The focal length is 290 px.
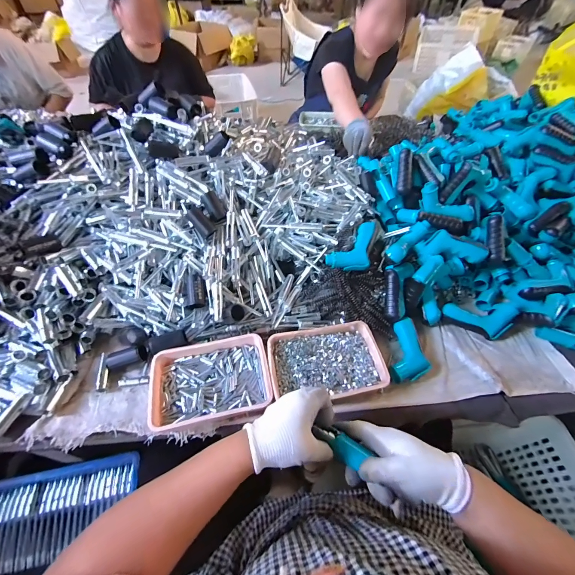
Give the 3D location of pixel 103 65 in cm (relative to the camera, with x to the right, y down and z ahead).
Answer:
(-80.9, -97.5, 127.0)

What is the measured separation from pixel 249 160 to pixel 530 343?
0.721m

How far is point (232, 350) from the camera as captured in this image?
56.0 cm

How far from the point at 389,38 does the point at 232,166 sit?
93.5 centimetres

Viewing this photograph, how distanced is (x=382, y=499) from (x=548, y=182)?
2.999ft

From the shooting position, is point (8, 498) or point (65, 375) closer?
point (65, 375)

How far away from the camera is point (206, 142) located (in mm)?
719

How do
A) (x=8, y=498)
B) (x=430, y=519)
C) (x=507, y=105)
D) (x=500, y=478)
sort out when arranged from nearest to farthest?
(x=430, y=519)
(x=8, y=498)
(x=500, y=478)
(x=507, y=105)

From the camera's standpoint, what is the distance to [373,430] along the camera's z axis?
384 mm

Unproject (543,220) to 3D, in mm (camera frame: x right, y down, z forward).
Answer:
(617, -161, 696)

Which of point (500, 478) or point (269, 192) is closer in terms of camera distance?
point (269, 192)

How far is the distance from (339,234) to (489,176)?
15.79 inches

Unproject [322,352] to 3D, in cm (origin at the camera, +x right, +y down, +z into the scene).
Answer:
(6.6, 12.3, 55.1)

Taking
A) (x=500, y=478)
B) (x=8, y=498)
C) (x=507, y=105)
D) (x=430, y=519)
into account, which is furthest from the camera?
(x=507, y=105)

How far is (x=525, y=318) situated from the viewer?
0.591 m

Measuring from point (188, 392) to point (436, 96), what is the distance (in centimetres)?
197.0

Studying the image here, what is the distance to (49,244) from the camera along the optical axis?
0.582m

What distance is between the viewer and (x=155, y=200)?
2.116 ft

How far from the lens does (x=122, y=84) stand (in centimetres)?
132.6

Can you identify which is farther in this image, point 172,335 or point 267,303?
point 267,303

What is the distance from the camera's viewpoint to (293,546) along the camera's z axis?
0.308 metres

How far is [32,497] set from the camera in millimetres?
587

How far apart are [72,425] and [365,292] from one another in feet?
1.928
